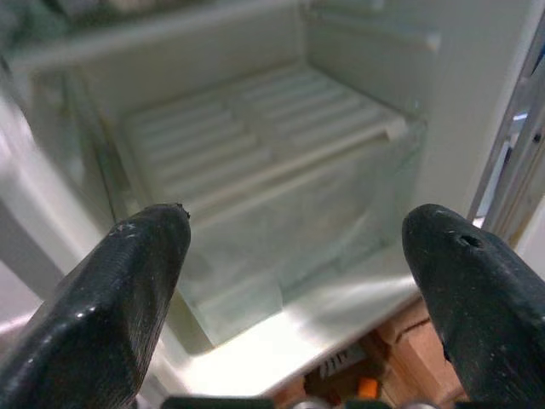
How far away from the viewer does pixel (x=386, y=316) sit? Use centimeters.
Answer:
48.4 centimeters
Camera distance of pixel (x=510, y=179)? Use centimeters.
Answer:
37.7 centimeters
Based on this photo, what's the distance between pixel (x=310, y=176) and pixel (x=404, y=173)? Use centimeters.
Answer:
16.7 centimeters
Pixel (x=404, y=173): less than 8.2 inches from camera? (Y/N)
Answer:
N
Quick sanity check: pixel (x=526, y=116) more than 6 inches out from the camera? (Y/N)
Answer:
Y
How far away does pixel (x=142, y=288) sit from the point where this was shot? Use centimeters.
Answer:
7.0 centimeters
